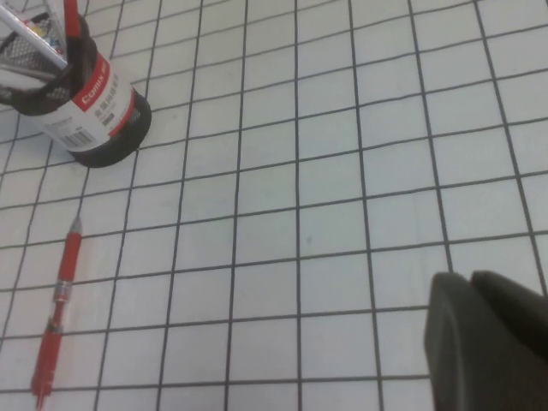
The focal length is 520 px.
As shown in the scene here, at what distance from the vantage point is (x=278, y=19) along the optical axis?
46.2 centimetres

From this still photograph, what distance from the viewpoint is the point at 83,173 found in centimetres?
45.9

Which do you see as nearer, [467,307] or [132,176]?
[467,307]

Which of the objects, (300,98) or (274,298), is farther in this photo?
(300,98)

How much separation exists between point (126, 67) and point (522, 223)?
1.236 ft

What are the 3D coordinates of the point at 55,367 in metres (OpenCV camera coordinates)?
(-0.153, 0.113, 0.377)

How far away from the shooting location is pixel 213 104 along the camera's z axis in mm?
442

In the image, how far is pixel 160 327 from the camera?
14.34 inches

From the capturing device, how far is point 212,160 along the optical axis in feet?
1.362

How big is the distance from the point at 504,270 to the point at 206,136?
0.246 m

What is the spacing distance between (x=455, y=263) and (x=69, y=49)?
1.005 feet

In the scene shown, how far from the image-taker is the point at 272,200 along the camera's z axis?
1.242 feet

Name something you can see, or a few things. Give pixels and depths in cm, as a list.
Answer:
- holder (90, 112): 40.6 cm
- red pen (59, 312): 39.7 cm

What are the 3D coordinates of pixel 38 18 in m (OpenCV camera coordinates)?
(-0.182, -0.154, 0.416)

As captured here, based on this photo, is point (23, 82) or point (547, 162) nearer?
point (547, 162)

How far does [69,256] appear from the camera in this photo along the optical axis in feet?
1.362

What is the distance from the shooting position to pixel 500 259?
1.006 ft
